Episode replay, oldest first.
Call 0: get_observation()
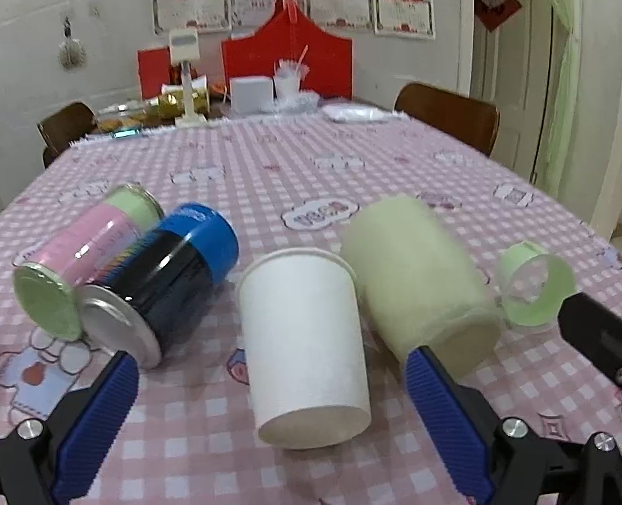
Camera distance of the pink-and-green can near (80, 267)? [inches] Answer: approximately 7.8 inches
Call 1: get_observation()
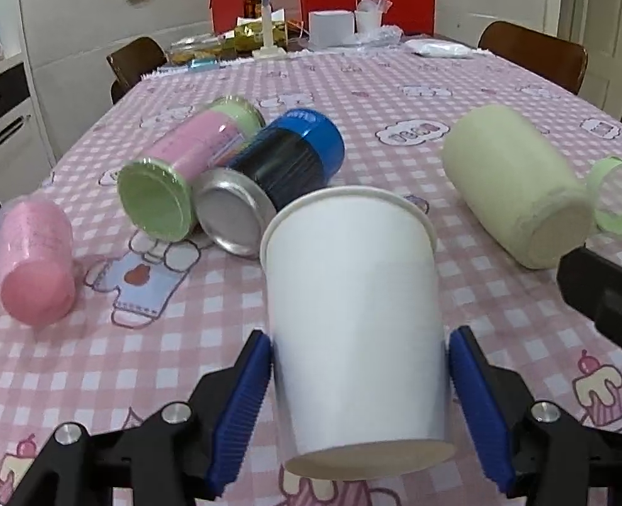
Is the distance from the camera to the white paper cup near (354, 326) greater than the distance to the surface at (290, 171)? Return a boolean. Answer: false
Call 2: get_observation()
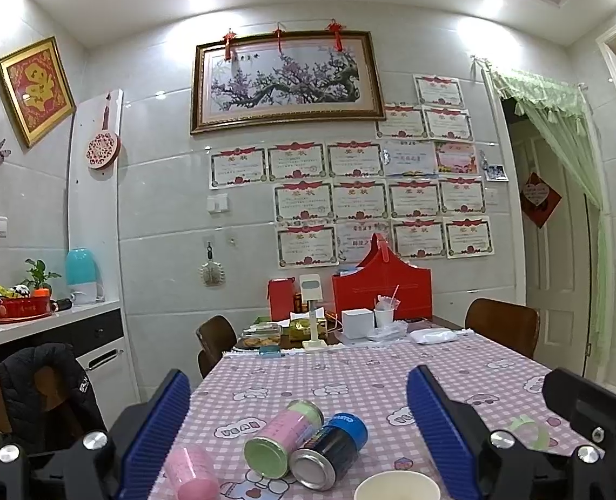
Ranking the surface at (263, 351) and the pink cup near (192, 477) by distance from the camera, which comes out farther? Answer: the surface at (263, 351)
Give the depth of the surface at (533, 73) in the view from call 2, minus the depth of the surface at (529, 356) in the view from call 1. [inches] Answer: 56.4 inches
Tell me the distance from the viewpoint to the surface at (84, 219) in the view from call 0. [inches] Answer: approximately 9.1 inches
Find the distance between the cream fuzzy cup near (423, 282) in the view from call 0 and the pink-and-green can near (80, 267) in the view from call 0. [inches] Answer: approximately 8.1 inches
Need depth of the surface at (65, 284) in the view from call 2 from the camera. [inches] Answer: approximately 53.0 inches
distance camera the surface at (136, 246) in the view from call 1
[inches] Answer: approximately 10.6 inches
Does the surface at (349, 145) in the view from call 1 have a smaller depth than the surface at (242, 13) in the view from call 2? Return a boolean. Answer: true
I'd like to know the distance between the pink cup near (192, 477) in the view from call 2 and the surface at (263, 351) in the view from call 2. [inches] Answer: approximately 25.3 inches
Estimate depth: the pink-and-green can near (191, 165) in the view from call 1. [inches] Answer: approximately 9.6 inches
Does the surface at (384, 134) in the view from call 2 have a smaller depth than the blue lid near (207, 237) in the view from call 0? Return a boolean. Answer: false
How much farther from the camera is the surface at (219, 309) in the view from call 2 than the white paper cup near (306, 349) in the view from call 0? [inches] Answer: 53.6 inches
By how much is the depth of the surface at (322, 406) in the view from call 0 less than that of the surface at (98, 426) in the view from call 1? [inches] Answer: 0.9 inches
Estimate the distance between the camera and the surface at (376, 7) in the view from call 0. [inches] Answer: approximately 45.0 inches
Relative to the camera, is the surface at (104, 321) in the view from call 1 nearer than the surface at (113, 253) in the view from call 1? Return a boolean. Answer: true
